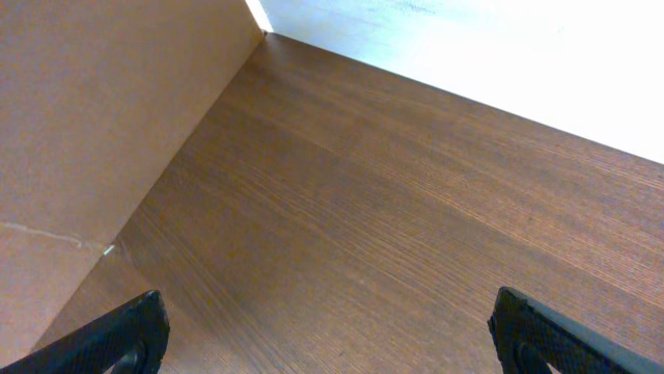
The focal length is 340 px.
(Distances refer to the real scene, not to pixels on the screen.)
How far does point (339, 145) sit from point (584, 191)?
29.9 centimetres

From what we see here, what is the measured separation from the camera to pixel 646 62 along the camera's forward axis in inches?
11.59

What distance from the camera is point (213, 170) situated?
1.663ft

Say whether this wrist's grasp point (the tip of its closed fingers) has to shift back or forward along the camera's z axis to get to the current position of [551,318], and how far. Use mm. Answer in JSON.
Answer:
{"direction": "back", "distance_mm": 21}

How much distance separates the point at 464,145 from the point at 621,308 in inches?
9.17

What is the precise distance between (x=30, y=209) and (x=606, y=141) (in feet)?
2.223

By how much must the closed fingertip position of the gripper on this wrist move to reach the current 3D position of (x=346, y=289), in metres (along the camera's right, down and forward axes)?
(0.015, 0.086, 0.303)

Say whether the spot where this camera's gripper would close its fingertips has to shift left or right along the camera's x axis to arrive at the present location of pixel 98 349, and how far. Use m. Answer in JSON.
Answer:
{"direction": "left", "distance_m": 0.047}

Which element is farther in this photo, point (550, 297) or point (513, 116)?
point (513, 116)

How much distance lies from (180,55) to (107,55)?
99 millimetres

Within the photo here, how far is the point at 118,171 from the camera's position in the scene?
46.3 cm

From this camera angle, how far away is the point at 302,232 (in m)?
0.438

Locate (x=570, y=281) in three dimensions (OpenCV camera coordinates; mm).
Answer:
(248, 98, 350)

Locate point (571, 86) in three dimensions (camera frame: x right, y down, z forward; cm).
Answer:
(25.3, -10.7, 35.5)

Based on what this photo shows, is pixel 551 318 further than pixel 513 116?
No

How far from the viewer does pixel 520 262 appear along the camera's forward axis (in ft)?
1.206

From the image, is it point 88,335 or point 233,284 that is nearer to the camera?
point 88,335

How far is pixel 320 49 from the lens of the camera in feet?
1.806

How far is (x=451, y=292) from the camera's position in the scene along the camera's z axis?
37.2cm

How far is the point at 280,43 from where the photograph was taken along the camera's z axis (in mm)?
576

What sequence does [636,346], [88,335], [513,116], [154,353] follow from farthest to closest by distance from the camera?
1. [513,116]
2. [636,346]
3. [154,353]
4. [88,335]

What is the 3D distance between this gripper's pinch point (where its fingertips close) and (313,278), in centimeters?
32.7

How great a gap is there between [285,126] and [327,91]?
0.082 metres

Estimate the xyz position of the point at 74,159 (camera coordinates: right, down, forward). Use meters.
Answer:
(-0.316, -0.034, 0.406)

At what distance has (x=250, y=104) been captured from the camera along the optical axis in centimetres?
54.1

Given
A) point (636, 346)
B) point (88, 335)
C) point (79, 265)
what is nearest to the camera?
point (88, 335)
